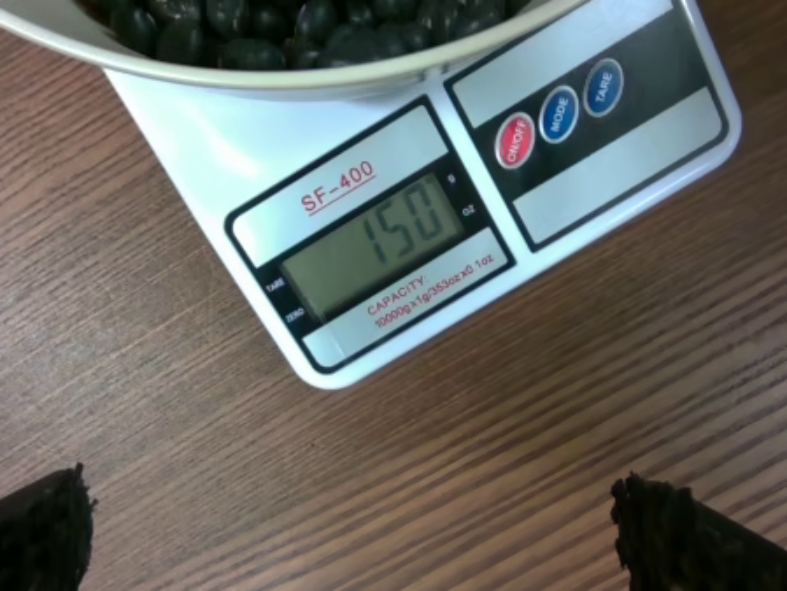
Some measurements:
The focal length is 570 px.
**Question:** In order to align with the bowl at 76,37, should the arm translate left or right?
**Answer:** left

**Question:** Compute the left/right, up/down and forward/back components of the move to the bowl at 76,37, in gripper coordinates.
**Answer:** left by 0.040 m, up by 0.071 m, forward by 0.017 m

